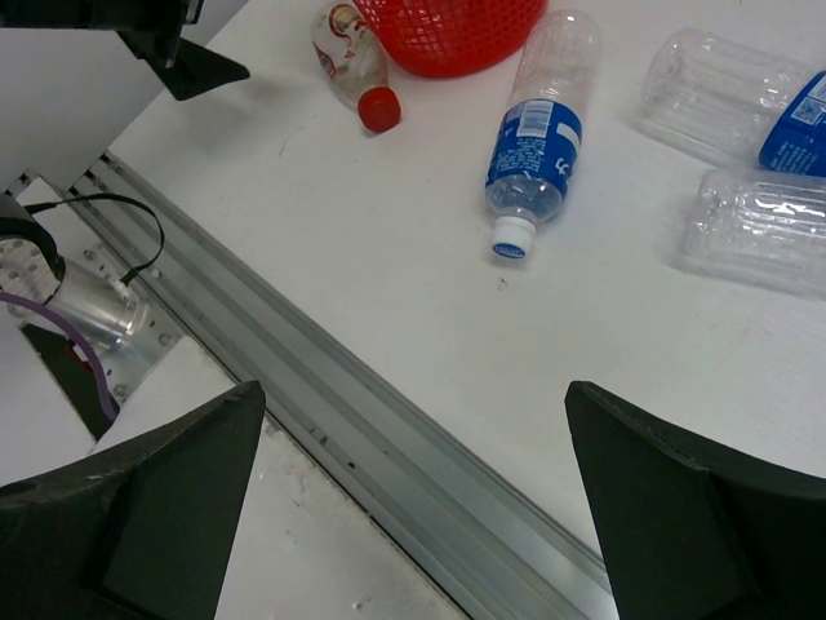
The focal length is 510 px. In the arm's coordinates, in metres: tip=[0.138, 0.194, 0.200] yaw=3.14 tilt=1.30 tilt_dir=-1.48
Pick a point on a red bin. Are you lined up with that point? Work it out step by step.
Red bin: pixel (434, 38)
Going straight down, the gripper lands at: (521, 483)
Gap right in the image ≈ -0.032 m
Gap up in the image ≈ 0.385 m
Image right, in the arm's axes = (cos(yaw), sin(yaw)) = (cos(3.14), sin(3.14)) = (-1.000, 0.002)
Image up, in the arm's axes = (-sin(yaw), cos(yaw)) = (-0.002, -1.000)
Move = gap right × image right + gap up × image up = -0.032 × (-1.000, 0.002) + 0.385 × (-0.002, -1.000) = (0.031, -0.385) m
New position = tip + move = (0.138, 0.194) + (0.031, -0.385) = (0.169, -0.191) m
Distance to move = √(0.031² + (-0.385)²) = 0.386 m
Lined up (within 0.02 m)? 0.386 ≥ 0.02, so no
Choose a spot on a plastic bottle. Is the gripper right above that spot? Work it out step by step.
Plastic bottle: pixel (724, 102)
Going straight down, the gripper lands at: (521, 483)
Gap right in the image ≈ 0.188 m
Gap up in the image ≈ 0.271 m
Image right, in the arm's axes = (cos(yaw), sin(yaw)) = (cos(3.14), sin(3.14)) = (-1.000, 0.002)
Image up, in the arm's axes = (-sin(yaw), cos(yaw)) = (-0.002, -1.000)
Move = gap right × image right + gap up × image up = 0.188 × (-1.000, 0.002) + 0.271 × (-0.002, -1.000) = (-0.189, -0.271) m
New position = tip + move = (0.138, 0.194) + (-0.189, -0.271) = (-0.051, -0.077) m
Distance to move = √((-0.189)² + (-0.271)²) = 0.330 m
Lined up (within 0.02 m)? 0.330 ≥ 0.02, so no
